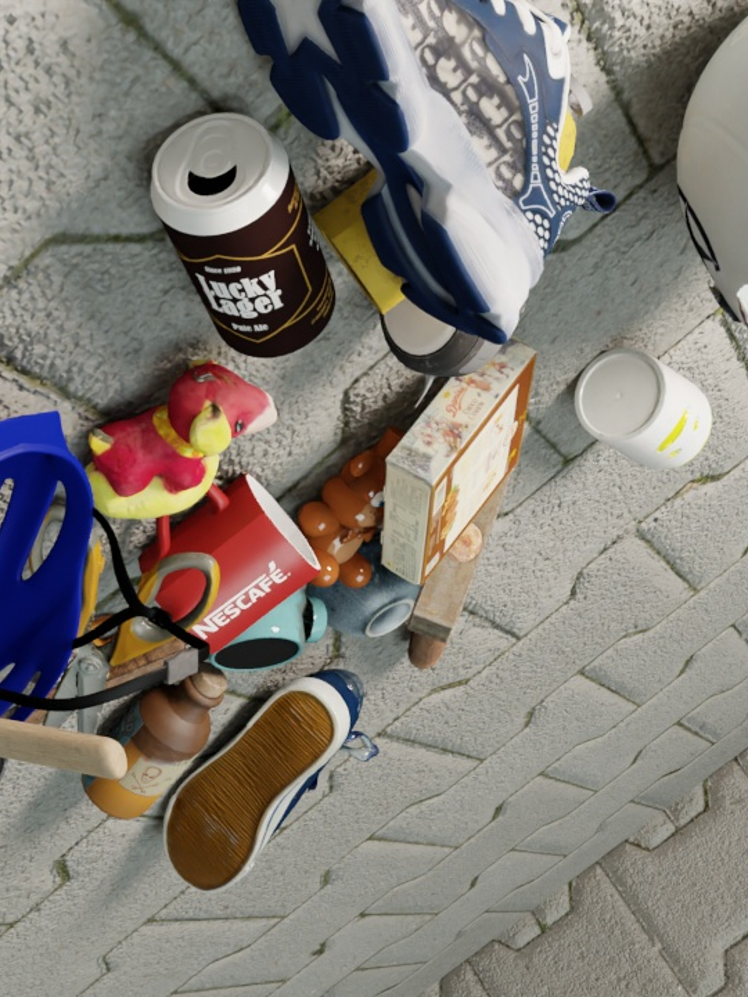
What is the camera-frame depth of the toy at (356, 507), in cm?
95.7
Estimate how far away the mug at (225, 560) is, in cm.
88.4
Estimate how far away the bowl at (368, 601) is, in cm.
109.0
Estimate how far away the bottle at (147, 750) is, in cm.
106.0
